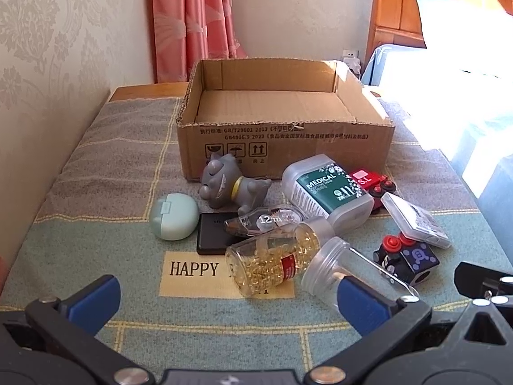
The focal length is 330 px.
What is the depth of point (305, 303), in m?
0.277
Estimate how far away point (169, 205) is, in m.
0.343
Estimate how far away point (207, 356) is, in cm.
24.2
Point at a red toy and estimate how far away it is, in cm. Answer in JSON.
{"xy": [376, 184], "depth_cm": 35.7}
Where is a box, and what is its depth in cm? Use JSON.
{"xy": [301, 109], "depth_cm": 51.5}
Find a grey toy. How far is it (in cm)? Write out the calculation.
Location: (224, 184)
Opposite edges: (203, 172), (263, 202)
Size in the image = √((263 − 203)² + (202 − 172)²) = 67 px
Real size ≈ 7.1 cm
Distance from the camera = focal length × real size / size in the image = 330 × 7.1 / 67 = 35.0 cm
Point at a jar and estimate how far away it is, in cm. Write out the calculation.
Location: (269, 259)
Opposite edges: (272, 229), (292, 277)
Size in the image = √((292 − 272)² + (277 − 229)²) = 52 px
Real size ≈ 4.5 cm
Distance from the camera = focal length × real size / size in the image = 330 × 4.5 / 52 = 28.6 cm
